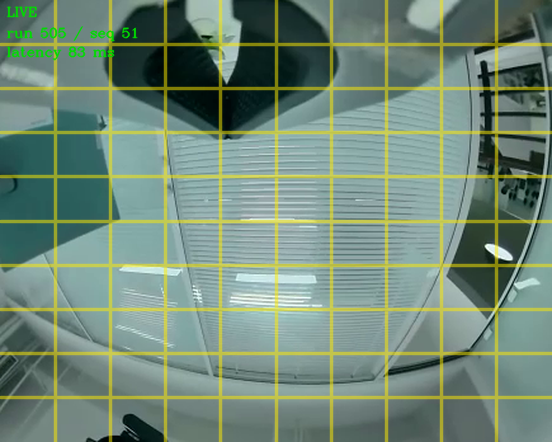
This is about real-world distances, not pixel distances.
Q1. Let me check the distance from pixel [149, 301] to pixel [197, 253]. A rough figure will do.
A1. About 42 cm apart.

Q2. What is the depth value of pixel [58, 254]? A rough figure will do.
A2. I'd say 66 cm.

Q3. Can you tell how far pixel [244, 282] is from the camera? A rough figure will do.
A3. I'd estimate 72 cm.

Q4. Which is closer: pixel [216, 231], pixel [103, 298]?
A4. Going with pixel [216, 231].

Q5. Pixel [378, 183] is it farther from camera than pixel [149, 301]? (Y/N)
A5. N

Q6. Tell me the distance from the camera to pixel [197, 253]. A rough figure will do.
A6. Looks like 68 cm.

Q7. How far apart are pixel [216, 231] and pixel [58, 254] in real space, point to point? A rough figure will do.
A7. Close to 103 cm.

